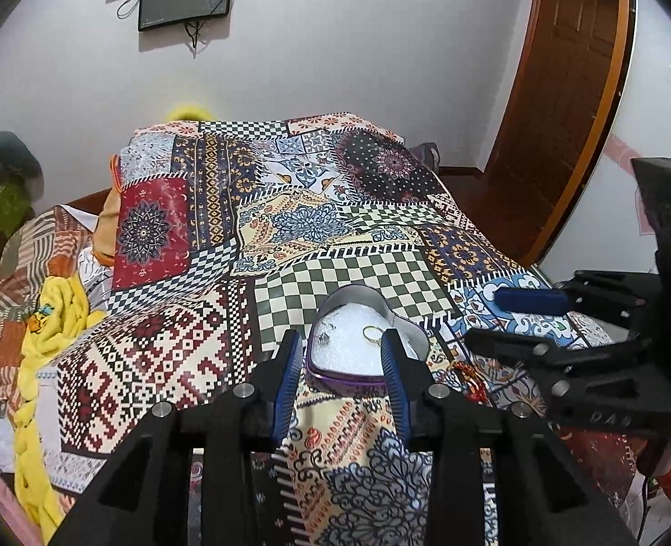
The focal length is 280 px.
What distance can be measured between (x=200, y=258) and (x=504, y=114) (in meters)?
2.180

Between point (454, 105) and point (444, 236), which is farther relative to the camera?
point (454, 105)

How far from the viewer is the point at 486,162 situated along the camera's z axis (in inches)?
74.36

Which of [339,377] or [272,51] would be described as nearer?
[339,377]

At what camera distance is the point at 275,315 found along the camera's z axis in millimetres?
251

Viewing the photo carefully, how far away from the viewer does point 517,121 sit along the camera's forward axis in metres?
1.464

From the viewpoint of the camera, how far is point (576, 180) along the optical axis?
2.577ft

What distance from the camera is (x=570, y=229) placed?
89.6cm

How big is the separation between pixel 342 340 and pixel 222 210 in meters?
0.375

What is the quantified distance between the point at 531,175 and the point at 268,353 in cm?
201.6

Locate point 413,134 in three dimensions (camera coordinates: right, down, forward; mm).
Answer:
(494, -887, 1587)

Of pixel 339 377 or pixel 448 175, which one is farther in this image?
pixel 448 175

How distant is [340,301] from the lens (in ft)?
0.842

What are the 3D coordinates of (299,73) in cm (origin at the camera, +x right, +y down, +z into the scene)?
(-17.9, -95.7, 108.8)

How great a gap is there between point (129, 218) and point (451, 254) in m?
0.551

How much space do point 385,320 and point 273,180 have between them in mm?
391

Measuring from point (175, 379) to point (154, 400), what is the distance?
2.9cm

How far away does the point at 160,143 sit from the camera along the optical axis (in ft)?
1.474

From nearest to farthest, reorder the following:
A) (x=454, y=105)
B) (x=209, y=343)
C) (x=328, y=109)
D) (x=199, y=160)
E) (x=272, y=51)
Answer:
(x=209, y=343)
(x=199, y=160)
(x=272, y=51)
(x=328, y=109)
(x=454, y=105)

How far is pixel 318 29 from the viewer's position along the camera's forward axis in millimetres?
939

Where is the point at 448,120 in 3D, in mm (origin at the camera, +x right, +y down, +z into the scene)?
(757, -1031, 1577)

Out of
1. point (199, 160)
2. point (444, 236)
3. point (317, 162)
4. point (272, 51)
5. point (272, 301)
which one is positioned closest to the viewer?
point (272, 301)

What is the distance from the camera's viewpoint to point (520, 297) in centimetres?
15.4
